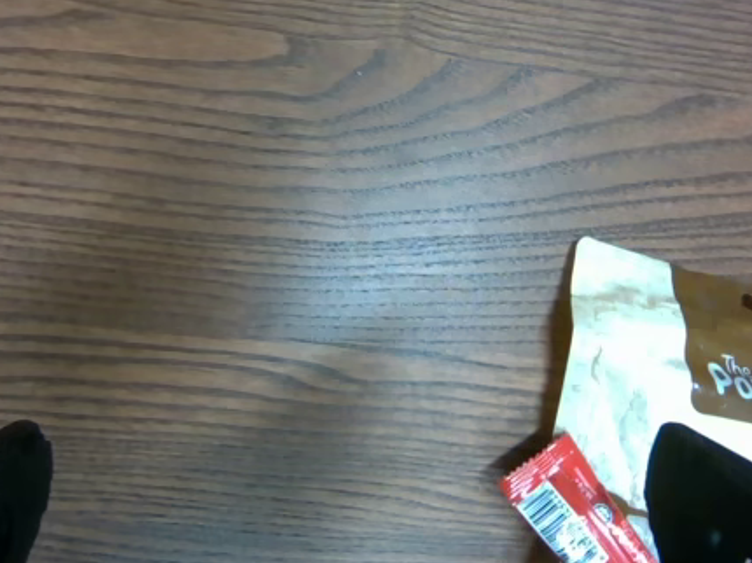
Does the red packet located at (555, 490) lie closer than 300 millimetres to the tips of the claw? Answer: Yes.
